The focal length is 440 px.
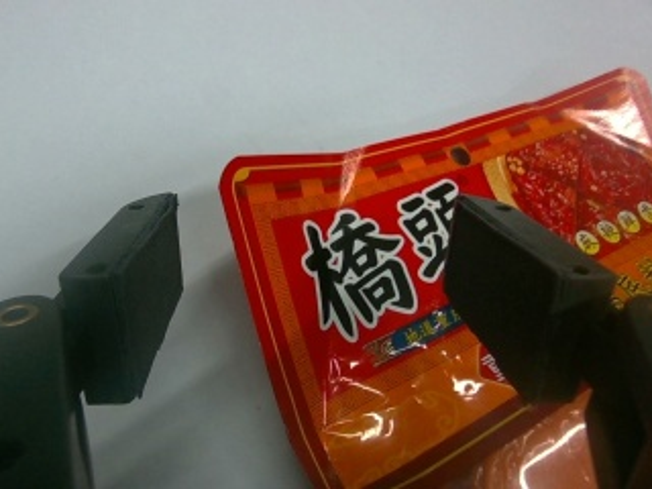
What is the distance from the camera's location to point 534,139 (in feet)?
0.558

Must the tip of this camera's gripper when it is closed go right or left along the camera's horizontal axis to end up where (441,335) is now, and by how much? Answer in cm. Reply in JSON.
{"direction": "right", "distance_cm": 3.6}

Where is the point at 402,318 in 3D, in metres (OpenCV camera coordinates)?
(0.020, 0.020, 0.121)

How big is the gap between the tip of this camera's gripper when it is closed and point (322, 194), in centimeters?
2.0

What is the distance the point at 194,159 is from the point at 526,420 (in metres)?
0.114

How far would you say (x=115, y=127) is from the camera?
0.129 m

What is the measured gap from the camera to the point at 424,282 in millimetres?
129

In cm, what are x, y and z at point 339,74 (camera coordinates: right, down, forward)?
(0.5, -6.4, 16.8)

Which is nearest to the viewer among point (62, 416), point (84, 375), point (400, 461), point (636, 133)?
point (62, 416)

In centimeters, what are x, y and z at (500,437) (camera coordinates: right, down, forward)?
(4.1, 4.5, 10.8)

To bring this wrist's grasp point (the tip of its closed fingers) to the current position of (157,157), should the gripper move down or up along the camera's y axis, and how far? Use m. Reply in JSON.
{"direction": "up", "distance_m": 0.022}

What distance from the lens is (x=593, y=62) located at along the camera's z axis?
8.80 inches

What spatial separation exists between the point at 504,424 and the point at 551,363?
0.039 m

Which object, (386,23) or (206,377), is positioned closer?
(206,377)

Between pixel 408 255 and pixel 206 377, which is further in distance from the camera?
pixel 408 255

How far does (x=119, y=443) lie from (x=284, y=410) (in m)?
0.038

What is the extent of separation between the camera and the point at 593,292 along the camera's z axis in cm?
7.4

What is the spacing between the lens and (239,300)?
4.65 inches

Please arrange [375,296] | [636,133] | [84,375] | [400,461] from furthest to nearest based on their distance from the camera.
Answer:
1. [636,133]
2. [375,296]
3. [400,461]
4. [84,375]

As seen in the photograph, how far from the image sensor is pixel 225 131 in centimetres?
14.0

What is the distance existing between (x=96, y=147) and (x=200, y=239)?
0.138 ft

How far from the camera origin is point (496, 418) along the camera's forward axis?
11.0 centimetres

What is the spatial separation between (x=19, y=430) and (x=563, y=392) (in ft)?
0.272

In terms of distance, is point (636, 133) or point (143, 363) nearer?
point (143, 363)

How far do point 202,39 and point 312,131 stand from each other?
0.173ft

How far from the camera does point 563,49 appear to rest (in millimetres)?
220

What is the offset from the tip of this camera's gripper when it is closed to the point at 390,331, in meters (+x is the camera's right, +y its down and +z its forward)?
(0.022, 0.027, 0.011)
